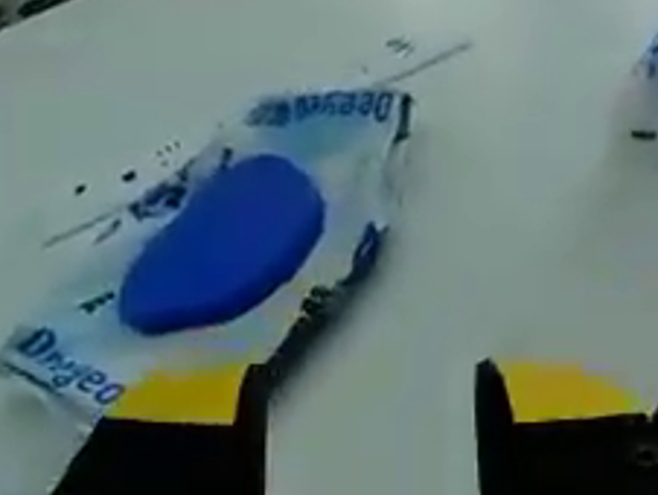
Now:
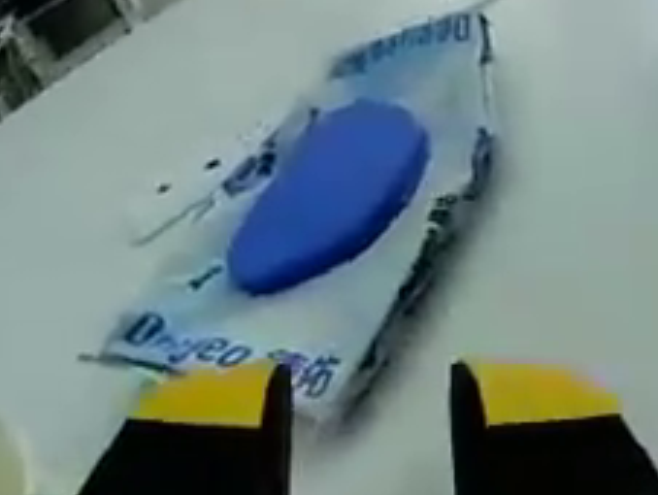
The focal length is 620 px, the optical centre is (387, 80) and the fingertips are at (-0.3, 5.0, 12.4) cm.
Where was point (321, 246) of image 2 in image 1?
[206, 298]
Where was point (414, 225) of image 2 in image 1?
[290, 305]
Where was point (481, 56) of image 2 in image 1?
[397, 135]
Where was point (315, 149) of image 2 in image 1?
[221, 196]
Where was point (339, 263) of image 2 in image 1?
[218, 321]
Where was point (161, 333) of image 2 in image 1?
[52, 350]
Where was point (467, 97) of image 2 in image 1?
[369, 182]
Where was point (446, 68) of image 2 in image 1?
[359, 144]
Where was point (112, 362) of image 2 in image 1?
[5, 372]
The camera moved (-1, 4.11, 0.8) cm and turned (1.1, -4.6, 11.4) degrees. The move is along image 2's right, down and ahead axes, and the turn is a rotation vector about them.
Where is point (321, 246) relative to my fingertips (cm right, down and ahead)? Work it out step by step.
In image 1: (206, 298)
Lens distortion: too large to triangulate
Estimated depth ≈ 21.2 cm
Right of the camera = (x - centre x) × depth / focal length = (321 - 387) × 21.2 / 620 = -2.3 cm
Down from the camera = (y - centre y) × depth / focal length = (246 - 80) × 21.2 / 620 = 5.7 cm
Offset = (right, down, depth) - fingertips = (-2.3, 5.7, 21.2) - (-0.3, 5.0, 12.4) = (-2.0, 0.7, 8.8) cm
Between the fingers? no
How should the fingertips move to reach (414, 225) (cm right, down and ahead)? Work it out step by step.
In image 1: (290, 305)
Lens distortion: too large to triangulate
Estimated depth ≈ 20.4 cm
Right of the camera = (x - centre x) × depth / focal length = (414 - 387) × 20.4 / 620 = 0.9 cm
Down from the camera = (y - centre y) × depth / focal length = (225 - 80) × 20.4 / 620 = 4.8 cm
Offset = (right, down, depth) - fingertips = (0.9, 4.8, 20.4) - (-0.3, 5.0, 12.4) = (1.2, -0.2, 8.0) cm
Between the fingers? no
